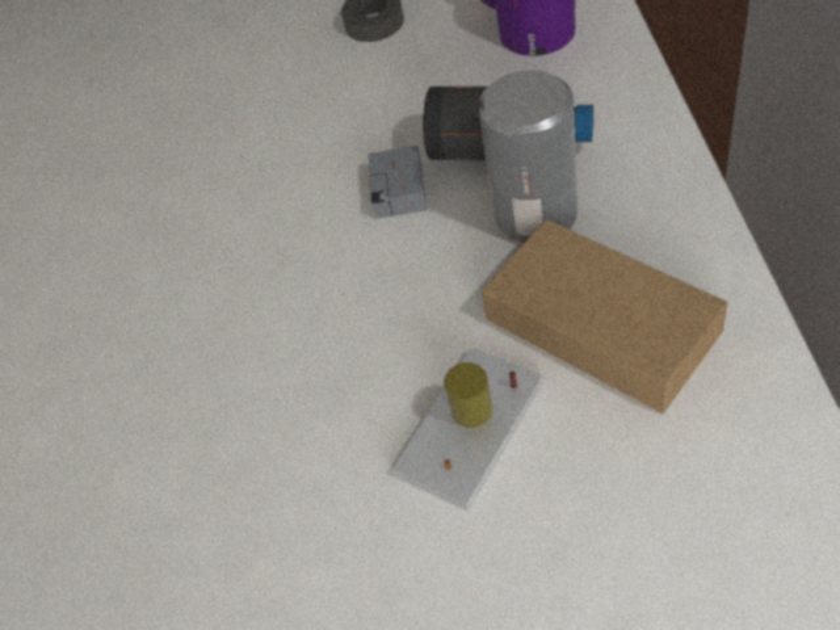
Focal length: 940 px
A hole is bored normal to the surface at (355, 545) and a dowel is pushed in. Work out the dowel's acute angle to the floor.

approx. 90 deg

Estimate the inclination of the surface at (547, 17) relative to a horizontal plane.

approx. 89 deg

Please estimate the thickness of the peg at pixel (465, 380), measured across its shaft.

approx. 2.9 cm

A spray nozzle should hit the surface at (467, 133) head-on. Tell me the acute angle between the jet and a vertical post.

approx. 63 deg

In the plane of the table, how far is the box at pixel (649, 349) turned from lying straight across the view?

approx. 39 deg

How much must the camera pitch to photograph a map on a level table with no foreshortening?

approx. 38 deg

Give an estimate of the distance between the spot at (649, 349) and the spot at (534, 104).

approx. 18.5 cm

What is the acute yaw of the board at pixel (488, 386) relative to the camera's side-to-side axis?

approx. 59 deg

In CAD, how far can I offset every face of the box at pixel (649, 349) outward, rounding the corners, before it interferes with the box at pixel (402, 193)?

approx. 10.8 cm

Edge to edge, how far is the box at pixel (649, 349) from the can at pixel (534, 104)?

approx. 0.3 cm

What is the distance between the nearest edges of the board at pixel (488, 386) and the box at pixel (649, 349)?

approx. 2.2 cm

